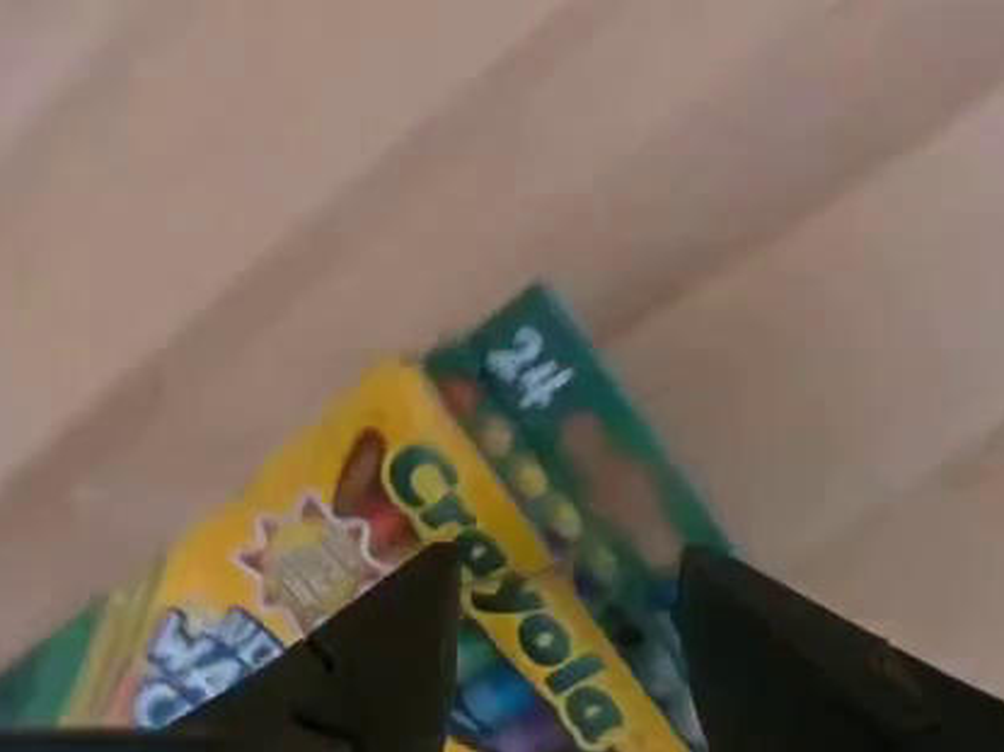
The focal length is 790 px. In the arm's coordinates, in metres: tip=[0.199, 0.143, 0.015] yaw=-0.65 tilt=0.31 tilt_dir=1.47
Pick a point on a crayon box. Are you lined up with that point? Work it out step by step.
Crayon box: at (526, 634)
Going straight down, the gripper lands at: (586, 570)
Error right in the image ≈ -0.008 m
Error up in the image ≈ -0.009 m
Image right, in the arm's axes = (cos(yaw), sin(yaw)) = (cos(-0.65), sin(-0.65)) = (0.796, -0.605)
Image up, in the arm's axes = (-sin(yaw), cos(yaw)) = (0.605, 0.796)
Move = error right × image right + error up × image up = -0.008 × (0.796, -0.605) + (-0.009) × (0.605, 0.796) = (-0.012, -0.002) m
Target = tip + move = (0.199, 0.143) + (-0.012, -0.002) = (0.187, 0.141) m
Length of the move = √((-0.012)² + (-0.002)²) = 0.012 m
Lined up (within 0.02 m)? 0.012 < 0.02, so yes
